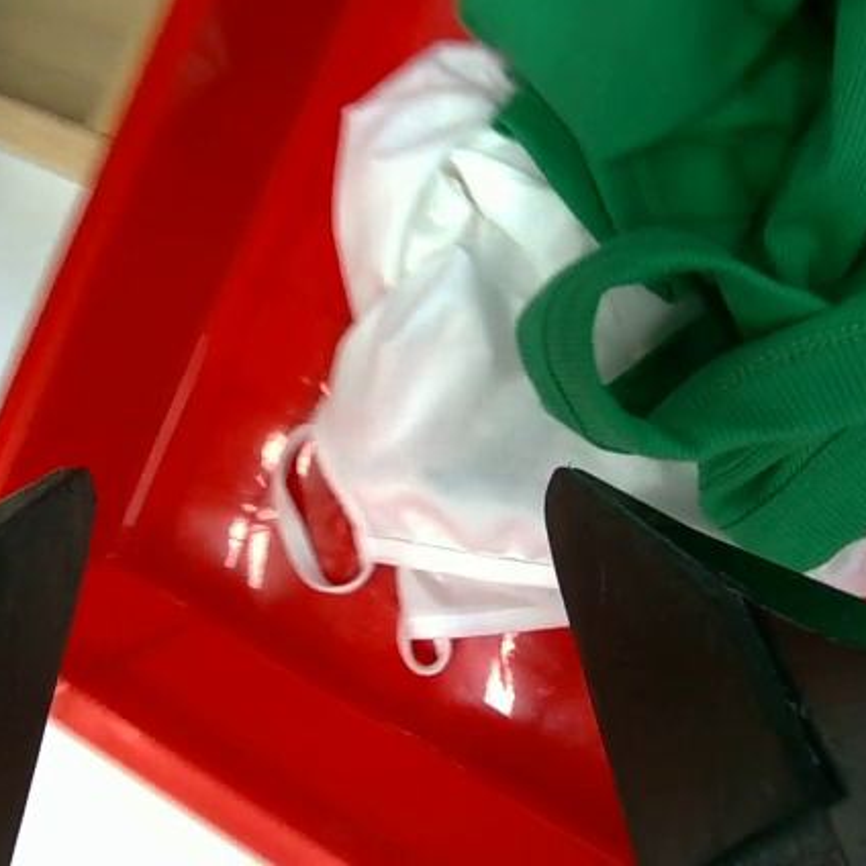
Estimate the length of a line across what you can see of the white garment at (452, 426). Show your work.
Real span ≈ 16.4 cm
Edges: (337, 165), (542, 628)
Apparent span = √((542 - 337)² + (628 - 165)²) = 506 px
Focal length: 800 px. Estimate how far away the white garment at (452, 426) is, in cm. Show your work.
Depth = focal length · real span / apparent span = 800 · 16.4 / 506 = 25.9 cm
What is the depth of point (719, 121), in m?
0.210
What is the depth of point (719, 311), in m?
0.220
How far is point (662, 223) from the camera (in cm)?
22.1
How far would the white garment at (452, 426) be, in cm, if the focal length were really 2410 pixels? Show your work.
Depth = focal length · real span / apparent span = 2410 · 16.4 / 506 = 78.1 cm
